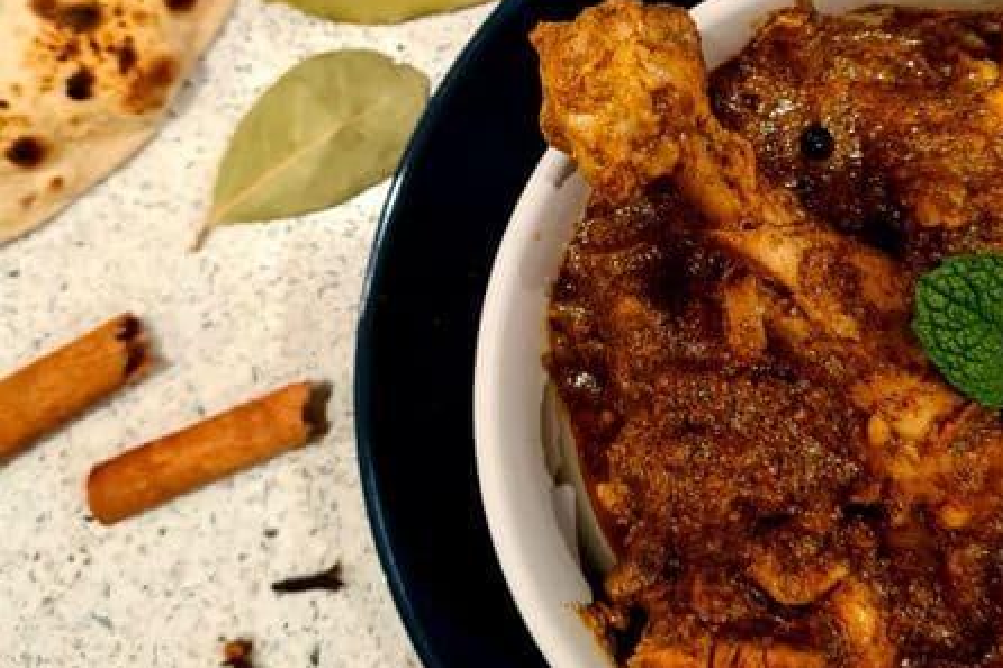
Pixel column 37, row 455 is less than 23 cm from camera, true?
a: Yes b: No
b: No
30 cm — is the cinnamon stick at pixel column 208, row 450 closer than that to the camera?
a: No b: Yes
a: No
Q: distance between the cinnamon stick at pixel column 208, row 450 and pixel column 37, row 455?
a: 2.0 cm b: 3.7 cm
b: 3.7 cm
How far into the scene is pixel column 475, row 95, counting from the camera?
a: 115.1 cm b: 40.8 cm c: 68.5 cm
b: 40.8 cm
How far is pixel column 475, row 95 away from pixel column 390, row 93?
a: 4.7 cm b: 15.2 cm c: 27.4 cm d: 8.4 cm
a: 4.7 cm
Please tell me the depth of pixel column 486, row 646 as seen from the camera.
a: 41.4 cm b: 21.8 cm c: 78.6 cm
a: 41.4 cm
